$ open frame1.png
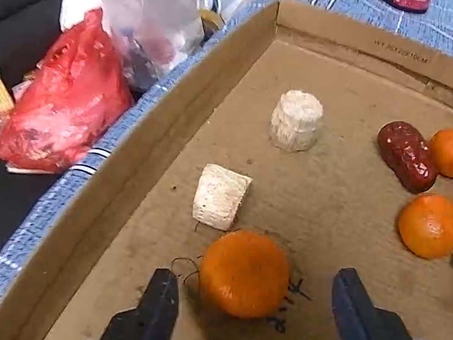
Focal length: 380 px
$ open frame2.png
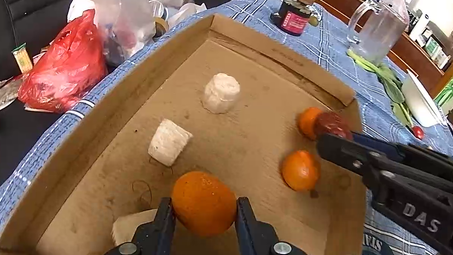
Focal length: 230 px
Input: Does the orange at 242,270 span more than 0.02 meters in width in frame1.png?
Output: Yep.
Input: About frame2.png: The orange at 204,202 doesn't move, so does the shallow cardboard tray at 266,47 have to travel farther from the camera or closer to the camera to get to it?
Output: Closer.
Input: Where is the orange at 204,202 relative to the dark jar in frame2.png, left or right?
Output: Left.
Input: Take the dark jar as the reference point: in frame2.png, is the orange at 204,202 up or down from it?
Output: Down.
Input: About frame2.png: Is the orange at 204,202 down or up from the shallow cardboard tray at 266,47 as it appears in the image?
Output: Down.
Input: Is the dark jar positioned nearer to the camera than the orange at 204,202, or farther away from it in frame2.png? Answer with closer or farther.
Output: Farther.
